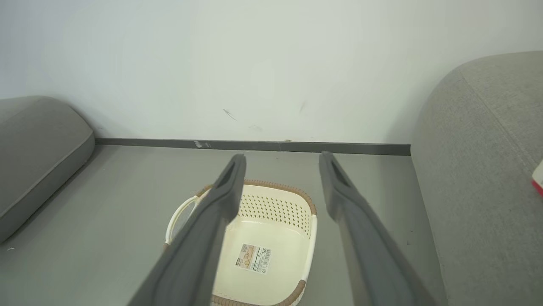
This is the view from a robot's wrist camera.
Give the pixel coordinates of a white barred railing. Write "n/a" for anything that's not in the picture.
n/a
